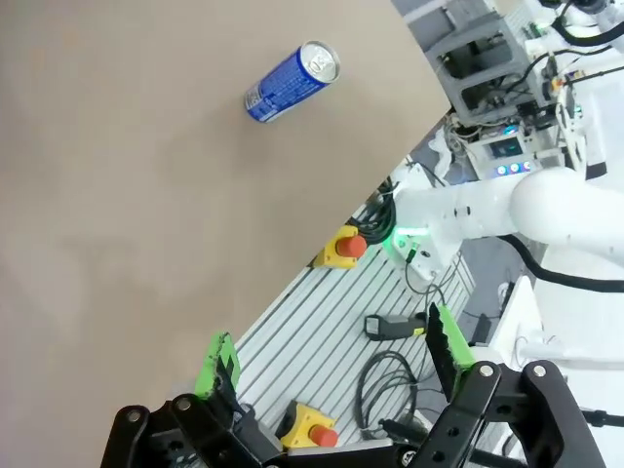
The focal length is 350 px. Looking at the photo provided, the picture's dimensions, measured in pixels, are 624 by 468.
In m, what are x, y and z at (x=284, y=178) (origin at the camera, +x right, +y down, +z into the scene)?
(-0.037, -0.080, 0.455)

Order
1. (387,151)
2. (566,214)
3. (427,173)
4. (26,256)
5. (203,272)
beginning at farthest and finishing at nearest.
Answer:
(427,173)
(387,151)
(566,214)
(203,272)
(26,256)

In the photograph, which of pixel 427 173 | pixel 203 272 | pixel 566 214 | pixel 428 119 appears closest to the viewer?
pixel 203 272

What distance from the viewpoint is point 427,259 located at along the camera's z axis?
75.9 centimetres

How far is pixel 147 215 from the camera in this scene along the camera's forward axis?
1.155 feet

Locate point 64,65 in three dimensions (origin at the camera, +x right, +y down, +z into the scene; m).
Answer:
(-0.278, -0.196, 0.292)

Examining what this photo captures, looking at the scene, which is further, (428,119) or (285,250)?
(428,119)

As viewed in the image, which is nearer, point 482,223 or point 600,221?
point 600,221

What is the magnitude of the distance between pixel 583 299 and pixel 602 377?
1025 millimetres

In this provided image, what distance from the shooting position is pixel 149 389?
337 mm

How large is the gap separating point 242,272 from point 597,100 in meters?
2.790

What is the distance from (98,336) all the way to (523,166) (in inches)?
108.47

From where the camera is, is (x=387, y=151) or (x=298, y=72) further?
(x=387, y=151)

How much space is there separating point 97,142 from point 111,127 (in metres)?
0.024

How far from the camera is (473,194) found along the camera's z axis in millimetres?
609

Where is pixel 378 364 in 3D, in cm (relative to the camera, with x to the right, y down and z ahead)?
(14.2, 26.6, 71.9)

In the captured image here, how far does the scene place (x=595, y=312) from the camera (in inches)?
87.14

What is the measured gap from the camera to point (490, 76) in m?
1.852

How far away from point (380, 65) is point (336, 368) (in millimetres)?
578

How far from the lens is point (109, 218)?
0.327 metres

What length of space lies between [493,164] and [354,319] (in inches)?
92.65

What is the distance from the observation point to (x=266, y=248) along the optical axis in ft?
1.430

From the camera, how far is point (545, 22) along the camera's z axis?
2.051m
